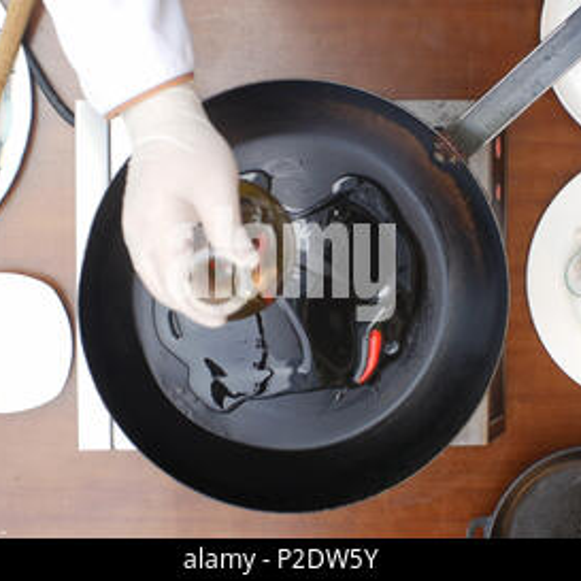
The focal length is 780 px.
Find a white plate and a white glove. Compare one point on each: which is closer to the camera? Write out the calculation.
White plate: pixel (1, 343), depth: about 62.8 cm
White glove: pixel (179, 198), depth: about 53.9 cm
Comparison: 53.9 < 62.8
Closer: white glove
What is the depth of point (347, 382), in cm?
57.8
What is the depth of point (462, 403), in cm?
55.2
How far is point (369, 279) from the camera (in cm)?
56.6
